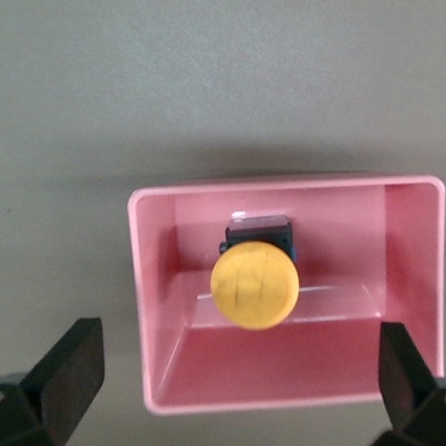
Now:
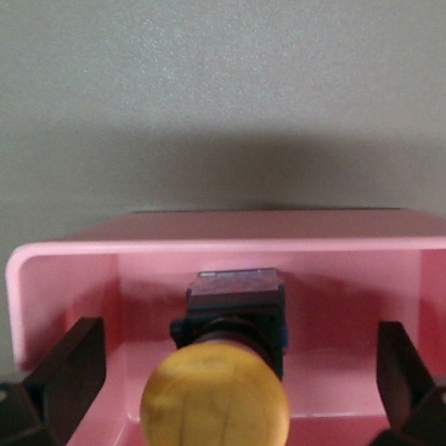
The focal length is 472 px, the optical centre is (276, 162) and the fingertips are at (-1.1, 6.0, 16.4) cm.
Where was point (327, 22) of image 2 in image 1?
[314, 43]
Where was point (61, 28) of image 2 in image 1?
[131, 54]
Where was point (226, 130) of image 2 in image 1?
[247, 121]
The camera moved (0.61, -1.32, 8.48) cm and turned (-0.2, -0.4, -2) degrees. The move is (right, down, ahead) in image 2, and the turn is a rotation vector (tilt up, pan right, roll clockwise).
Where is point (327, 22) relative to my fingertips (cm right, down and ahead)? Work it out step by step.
Same point in image 1: (314, 43)
Lens distortion: small
Corrected for the turn = (314, 43) rotated by (0.2, 0.4, 2) degrees = (322, 43)
Parallax in y = 43 − 22 = 21 px
Pixels from centre = 43 − 162 = -119 px
Depth = (focal length × move down − pixels from centre × move ahead) ÷ parallax = (472 × (-1.32) − (-119) × 8.48) ÷ 21 = (-623.04 − (-1009.12)) ÷ 21 = 386.08 ÷ 21 = 18.4 cm
Right of the camera = (x − centre x) × depth ÷ focal length = (327 − 276) × 18.4 ÷ 472 = 2.0 cm
Down from the camera = (y − centre y) × depth ÷ focal length = (22 − 162) × 18.4 ÷ 472 = -5.5 cm
Offset = (right, down, depth) − fingertips = (2.0, -5.5, 18.4) − (-1.1, 6.0, 16.4) = (3.1, -11.5, 2.0) cm
Between the fingers? no
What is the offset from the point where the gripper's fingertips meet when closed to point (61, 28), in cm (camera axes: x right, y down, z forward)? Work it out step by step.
Same point in image 1: (131, 54)
Lens distortion: small
Corrected for the turn = (131, 54) rotated by (0.2, 0.4, 2) degrees = (138, 48)
Parallax in x = 138 − 61 = 77 px
Pixels from centre = 138 − 276 = -138 px
Depth = (focal length × move right − pixels from centre × move ahead) ÷ parallax = (472 × 0.61 − (-138) × 8.48) ÷ 77 = (287.92 − (-1170.24)) ÷ 77 = 1458.16 ÷ 77 = 18.9 cm
Right of the camera = (x − centre x) × depth ÷ focal length = (61 − 276) × 18.9 ÷ 472 = -8.6 cm
Down from the camera = (y − centre y) × depth ÷ focal length = (28 − 162) × 18.9 ÷ 472 = -5.4 cm
Offset = (right, down, depth) − fingertips = (-8.6, -5.4, 18.9) − (-1.1, 6.0, 16.4) = (-7.5, -11.4, 2.5) cm
Between the fingers? no
